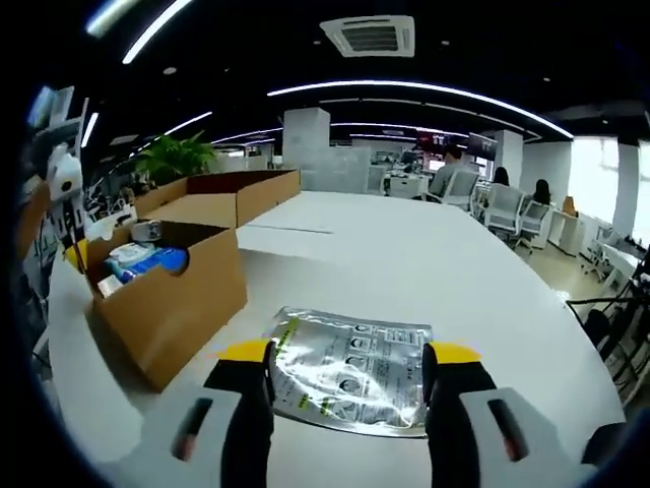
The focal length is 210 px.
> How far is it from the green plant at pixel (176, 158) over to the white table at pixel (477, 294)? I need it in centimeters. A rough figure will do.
My estimate is 98 cm.
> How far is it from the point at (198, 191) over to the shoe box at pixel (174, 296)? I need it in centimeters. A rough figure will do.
My estimate is 35 cm.
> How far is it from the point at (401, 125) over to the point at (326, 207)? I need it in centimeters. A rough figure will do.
My estimate is 522 cm.
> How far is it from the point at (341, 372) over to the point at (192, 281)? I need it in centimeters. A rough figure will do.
My estimate is 15 cm.
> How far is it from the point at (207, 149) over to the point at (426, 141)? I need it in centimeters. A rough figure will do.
My estimate is 314 cm.
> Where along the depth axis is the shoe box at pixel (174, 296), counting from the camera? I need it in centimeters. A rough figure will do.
That's 13 cm.
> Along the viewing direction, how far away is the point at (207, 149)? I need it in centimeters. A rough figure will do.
Estimated at 68 cm.
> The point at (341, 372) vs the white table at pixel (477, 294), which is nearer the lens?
That would be the point at (341, 372).
